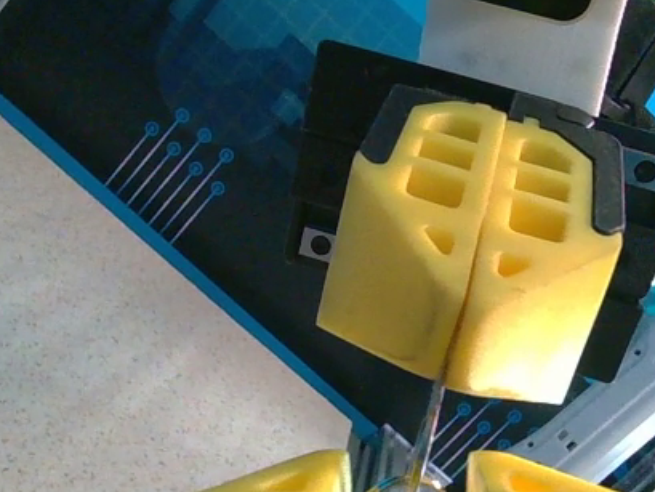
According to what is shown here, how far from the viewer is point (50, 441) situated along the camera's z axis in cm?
43.0

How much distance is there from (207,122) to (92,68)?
161mm

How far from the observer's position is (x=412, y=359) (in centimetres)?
9.4

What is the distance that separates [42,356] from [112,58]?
457 mm

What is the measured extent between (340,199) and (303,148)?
0.66 inches

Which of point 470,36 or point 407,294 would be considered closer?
point 407,294

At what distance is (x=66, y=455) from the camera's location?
42.7cm

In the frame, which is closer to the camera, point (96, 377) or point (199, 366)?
point (96, 377)

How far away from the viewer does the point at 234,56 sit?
2.587 ft

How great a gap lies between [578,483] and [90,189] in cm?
79.8

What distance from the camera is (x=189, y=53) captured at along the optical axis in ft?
2.62

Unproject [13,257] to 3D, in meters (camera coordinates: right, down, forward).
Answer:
(-0.268, 0.010, 0.567)

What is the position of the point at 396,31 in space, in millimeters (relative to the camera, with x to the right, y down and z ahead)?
(84, -258, 749)

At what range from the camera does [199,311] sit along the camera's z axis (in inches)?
28.41

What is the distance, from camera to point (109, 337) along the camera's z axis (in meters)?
0.57

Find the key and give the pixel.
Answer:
[429,425]

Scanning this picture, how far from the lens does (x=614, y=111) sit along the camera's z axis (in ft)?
0.76

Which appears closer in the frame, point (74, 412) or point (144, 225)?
point (74, 412)
